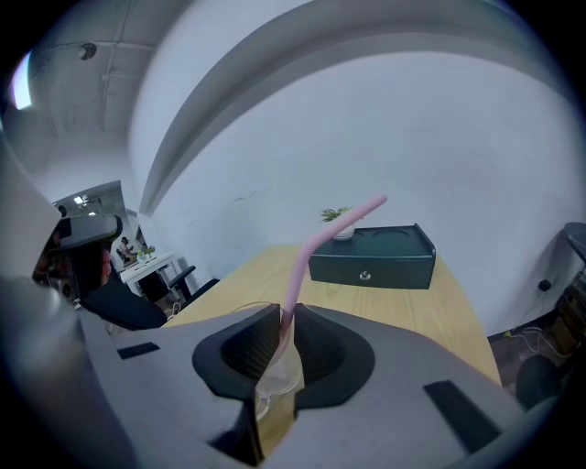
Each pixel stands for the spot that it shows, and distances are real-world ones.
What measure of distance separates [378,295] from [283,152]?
51.2 cm

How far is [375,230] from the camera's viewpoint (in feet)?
1.017

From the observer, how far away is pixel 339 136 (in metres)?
0.366

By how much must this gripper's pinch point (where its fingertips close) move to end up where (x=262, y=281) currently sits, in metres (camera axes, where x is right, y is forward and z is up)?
(-0.082, 0.271, -0.084)

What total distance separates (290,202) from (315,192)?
105 millimetres

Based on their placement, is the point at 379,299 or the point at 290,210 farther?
the point at 290,210

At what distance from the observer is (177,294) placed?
1563 mm

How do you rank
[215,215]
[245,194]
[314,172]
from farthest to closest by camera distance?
[215,215] → [245,194] → [314,172]

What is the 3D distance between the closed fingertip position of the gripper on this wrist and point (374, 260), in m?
0.190

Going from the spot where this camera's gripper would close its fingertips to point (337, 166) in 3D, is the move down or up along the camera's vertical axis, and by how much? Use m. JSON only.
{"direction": "up", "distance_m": 0.267}

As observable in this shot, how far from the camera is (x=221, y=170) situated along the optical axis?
2.020ft

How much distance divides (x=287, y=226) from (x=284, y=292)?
30.1 cm

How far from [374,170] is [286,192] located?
12.26 inches

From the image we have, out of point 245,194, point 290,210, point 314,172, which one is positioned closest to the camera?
point 314,172

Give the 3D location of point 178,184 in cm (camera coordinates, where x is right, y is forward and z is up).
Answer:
(-89.8, 85.6, 38.1)

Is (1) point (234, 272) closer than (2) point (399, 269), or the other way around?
(2) point (399, 269)

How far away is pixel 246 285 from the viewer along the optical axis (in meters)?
0.371

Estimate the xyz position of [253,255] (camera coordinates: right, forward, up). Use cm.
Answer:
(-21.8, 72.2, -11.6)

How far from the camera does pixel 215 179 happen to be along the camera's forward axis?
2.136 feet

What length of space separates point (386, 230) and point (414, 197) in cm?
17.9

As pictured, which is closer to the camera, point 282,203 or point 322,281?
point 322,281

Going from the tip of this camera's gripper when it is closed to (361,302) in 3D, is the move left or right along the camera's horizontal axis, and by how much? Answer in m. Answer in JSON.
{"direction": "right", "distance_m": 0.129}

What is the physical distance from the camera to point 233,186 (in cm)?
61.6

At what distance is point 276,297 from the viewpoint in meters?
0.306

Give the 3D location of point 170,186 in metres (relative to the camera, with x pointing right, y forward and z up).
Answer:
(-1.062, 0.927, 0.408)

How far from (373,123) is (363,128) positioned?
0.036 metres

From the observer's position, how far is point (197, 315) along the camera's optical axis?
273 mm
